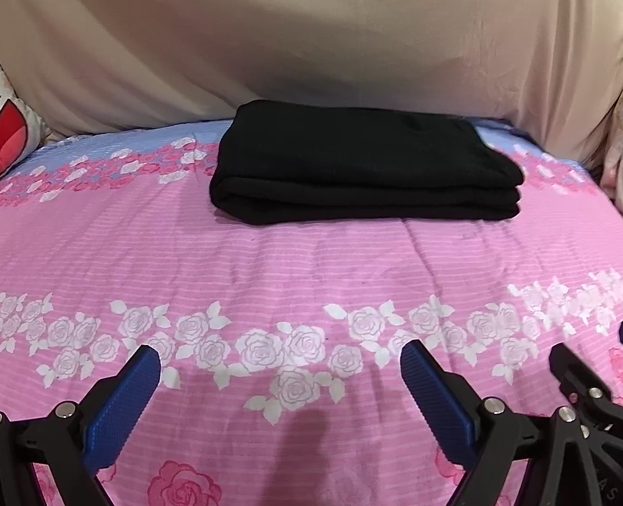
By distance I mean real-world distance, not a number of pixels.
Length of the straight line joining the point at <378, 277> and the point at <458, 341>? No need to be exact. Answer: 72 mm
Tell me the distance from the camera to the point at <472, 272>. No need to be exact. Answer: 213 mm
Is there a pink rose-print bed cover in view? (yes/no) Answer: yes
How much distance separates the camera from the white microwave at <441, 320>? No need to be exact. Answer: white microwave not visible
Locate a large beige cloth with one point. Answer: <281, 29>
